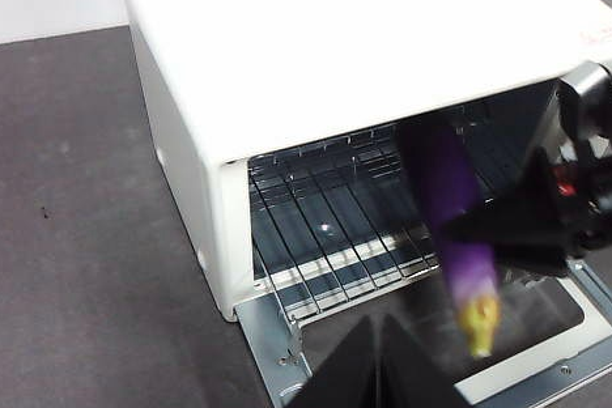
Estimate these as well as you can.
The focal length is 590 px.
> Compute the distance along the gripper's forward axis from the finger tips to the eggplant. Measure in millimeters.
Approx. 347 millimeters
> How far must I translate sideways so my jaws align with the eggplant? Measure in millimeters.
Right by 40 millimeters
